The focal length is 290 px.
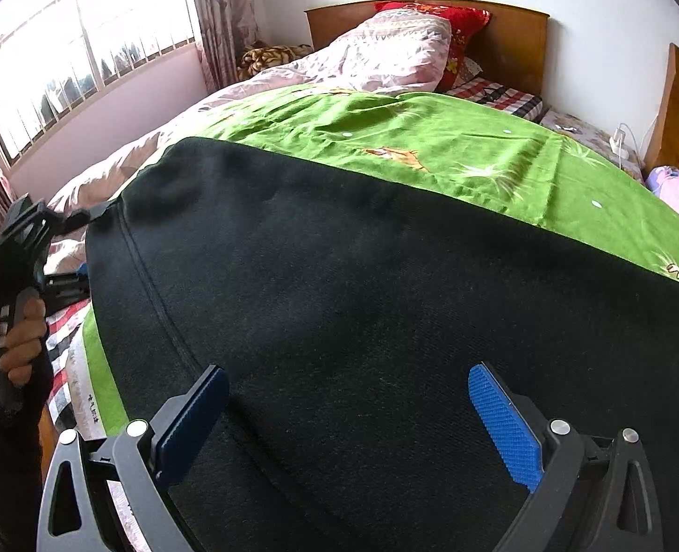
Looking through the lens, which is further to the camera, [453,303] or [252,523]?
[453,303]

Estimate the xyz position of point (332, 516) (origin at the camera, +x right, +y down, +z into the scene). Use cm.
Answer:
(-0.3, 8.9, 7.9)

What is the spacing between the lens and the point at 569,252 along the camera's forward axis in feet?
0.413

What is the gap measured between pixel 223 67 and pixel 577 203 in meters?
2.099

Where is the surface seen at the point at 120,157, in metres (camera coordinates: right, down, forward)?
(-0.573, -0.314, 0.542)

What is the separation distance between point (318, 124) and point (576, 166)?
0.304 metres

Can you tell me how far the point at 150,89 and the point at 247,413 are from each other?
7.047 feet

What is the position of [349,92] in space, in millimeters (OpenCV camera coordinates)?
(12, -273, 365)

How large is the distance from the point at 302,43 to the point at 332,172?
2115 millimetres

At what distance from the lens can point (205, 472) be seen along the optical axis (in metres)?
0.092

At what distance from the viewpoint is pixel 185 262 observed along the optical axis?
173mm

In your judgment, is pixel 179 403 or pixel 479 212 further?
pixel 479 212

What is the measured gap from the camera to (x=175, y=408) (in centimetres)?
7.3

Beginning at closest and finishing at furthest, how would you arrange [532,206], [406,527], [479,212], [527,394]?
[406,527]
[527,394]
[479,212]
[532,206]

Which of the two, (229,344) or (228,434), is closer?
(228,434)

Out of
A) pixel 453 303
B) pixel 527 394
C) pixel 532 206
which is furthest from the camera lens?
pixel 532 206

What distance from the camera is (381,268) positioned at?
0.149 metres

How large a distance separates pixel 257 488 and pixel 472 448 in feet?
0.283

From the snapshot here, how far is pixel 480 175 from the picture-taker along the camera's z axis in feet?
0.702

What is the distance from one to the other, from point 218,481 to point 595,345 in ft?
0.607

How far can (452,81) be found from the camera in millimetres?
883

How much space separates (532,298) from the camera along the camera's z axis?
12.1cm

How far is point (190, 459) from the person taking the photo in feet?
0.221
